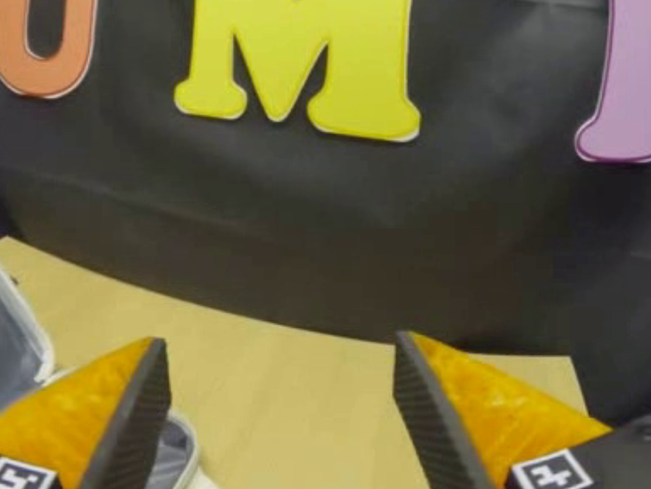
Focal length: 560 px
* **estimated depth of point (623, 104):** 0.610 meters
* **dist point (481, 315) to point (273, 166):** 0.396 meters
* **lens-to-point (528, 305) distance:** 0.778 meters
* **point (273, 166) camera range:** 0.778 meters
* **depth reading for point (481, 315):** 0.805 meters
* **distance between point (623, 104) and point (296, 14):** 0.448 meters
